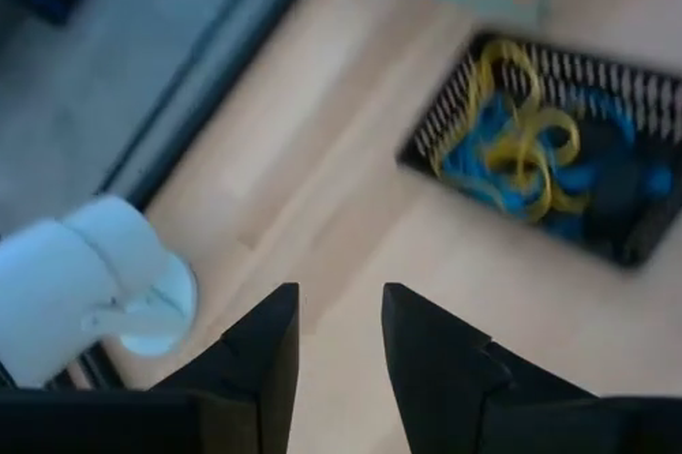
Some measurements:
Prompt: What advance is still needed to bring the fingertips level with the small black basket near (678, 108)?
[A] 35.7 centimetres
[B] 24.8 centimetres
[C] 17.2 centimetres
Response: C

Prompt: does the gripper need to shift left to line up with the small black basket
[A] No
[B] Yes
Response: A

